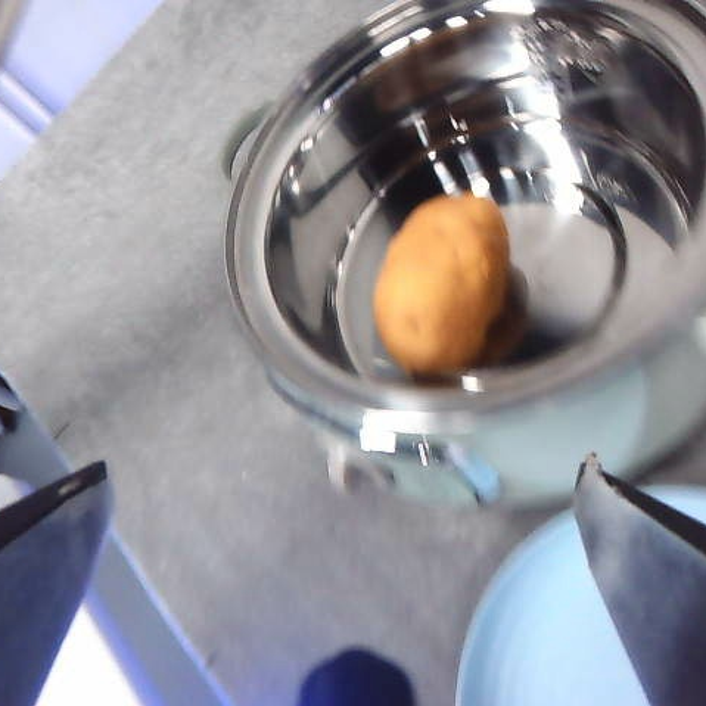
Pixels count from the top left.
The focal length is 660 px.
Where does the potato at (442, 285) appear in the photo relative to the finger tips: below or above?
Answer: Above
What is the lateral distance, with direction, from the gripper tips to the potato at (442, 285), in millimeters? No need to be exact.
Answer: Right: 46 millimetres
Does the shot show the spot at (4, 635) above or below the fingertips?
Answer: Below
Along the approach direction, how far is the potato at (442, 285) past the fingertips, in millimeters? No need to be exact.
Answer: 187 millimetres
